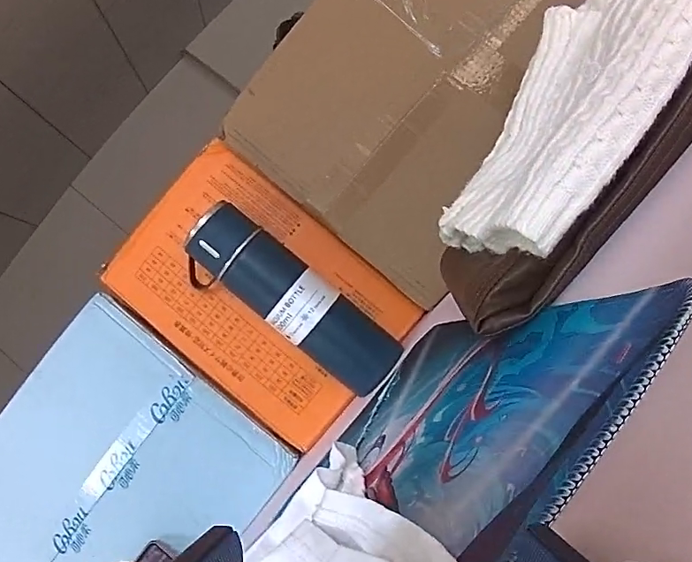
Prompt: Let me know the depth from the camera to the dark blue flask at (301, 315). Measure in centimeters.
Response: 59.4cm

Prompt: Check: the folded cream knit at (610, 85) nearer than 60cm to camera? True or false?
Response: True

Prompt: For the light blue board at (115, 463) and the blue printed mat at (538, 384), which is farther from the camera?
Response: The light blue board

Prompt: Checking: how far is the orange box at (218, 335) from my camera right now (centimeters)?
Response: 66.1cm

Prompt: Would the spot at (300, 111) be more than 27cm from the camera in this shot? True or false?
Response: True

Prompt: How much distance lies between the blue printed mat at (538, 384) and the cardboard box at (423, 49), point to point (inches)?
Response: 16.4in

